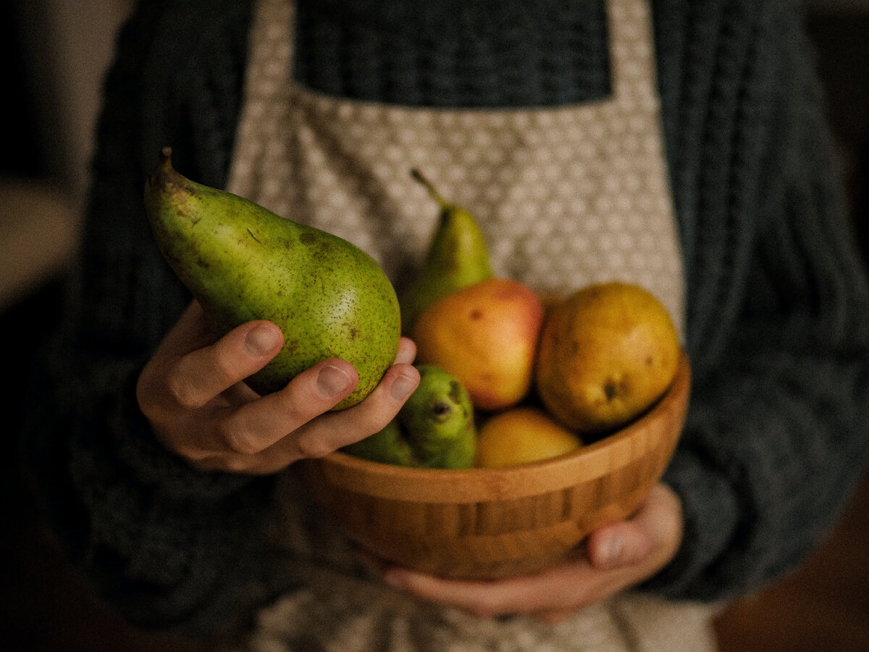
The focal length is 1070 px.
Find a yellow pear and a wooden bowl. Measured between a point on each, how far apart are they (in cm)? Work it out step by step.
Yellow pear: pixel (605, 356), depth ≈ 54.7 cm
Wooden bowl: pixel (500, 500), depth ≈ 50.2 cm
Gap across the image ≈ 8.6 cm
Depth gap = 54.7 − 50.2 = 4.5 cm
Distance = √(gap across the image² + depth gap²) = √(8.6² + 4.5²) = 9.7 cm
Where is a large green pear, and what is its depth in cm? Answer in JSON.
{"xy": [275, 281], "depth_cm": 45.8}
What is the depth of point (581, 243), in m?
0.695
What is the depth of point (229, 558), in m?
0.686
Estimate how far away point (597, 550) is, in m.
0.561
